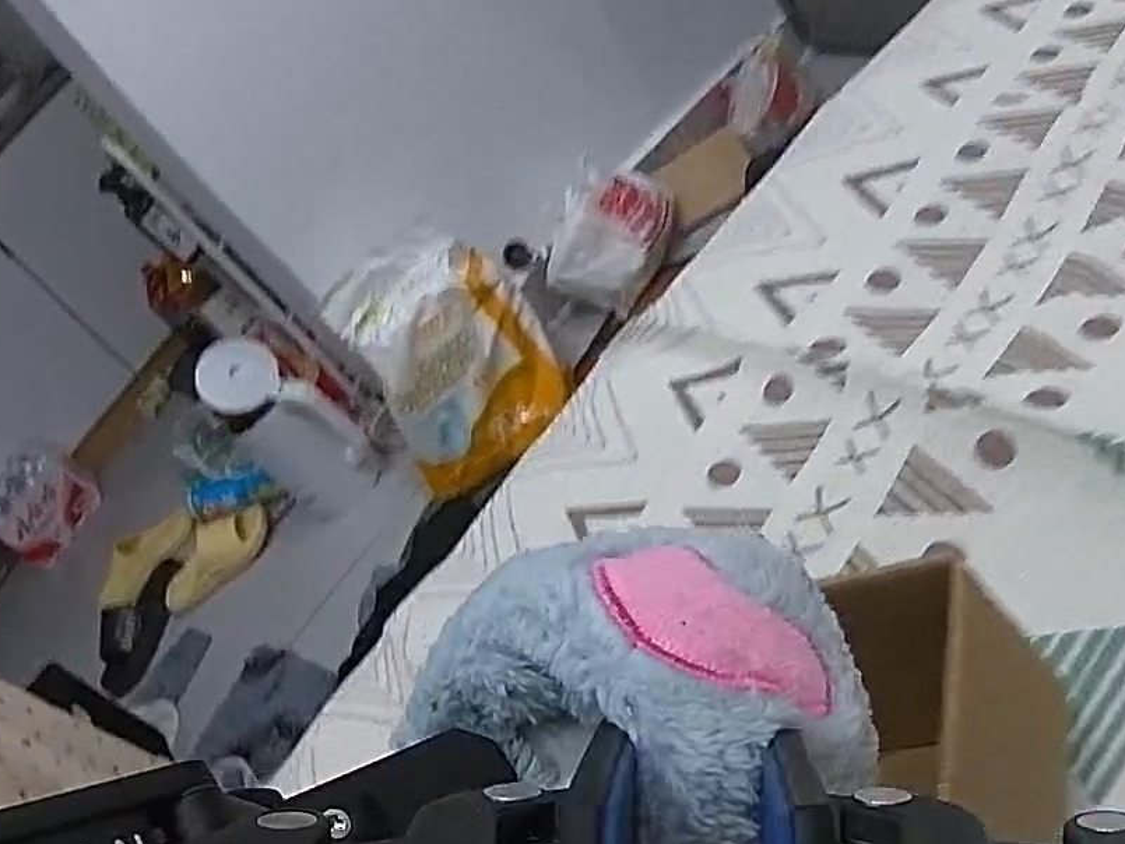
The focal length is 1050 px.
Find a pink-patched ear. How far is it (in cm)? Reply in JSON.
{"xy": [713, 629], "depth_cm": 14.4}
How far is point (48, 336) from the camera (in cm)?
209.6
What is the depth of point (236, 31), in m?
1.141
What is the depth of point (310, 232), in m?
1.293
